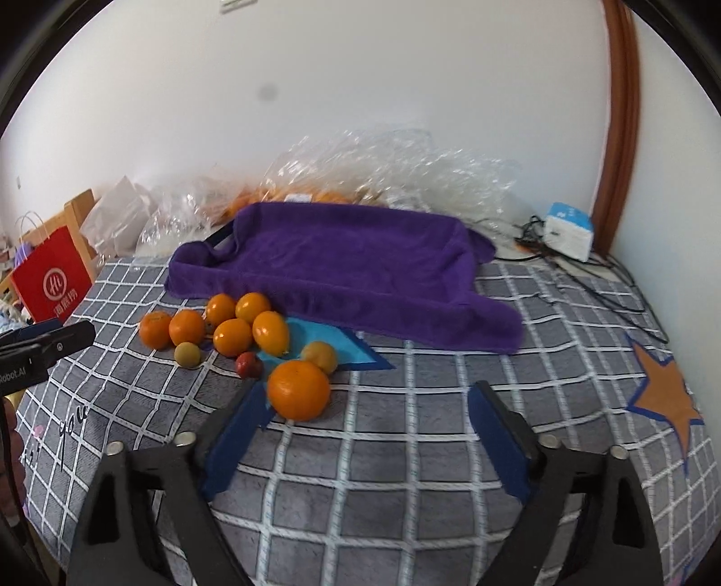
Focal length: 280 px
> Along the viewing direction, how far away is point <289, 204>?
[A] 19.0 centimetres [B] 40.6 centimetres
B
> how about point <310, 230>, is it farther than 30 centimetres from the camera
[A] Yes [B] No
A
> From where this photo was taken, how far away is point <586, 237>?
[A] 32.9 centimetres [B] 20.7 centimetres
A
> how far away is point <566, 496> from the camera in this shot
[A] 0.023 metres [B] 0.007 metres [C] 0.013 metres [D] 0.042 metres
D
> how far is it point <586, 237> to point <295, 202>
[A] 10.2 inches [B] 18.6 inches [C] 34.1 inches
B
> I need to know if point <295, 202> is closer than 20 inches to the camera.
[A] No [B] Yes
B
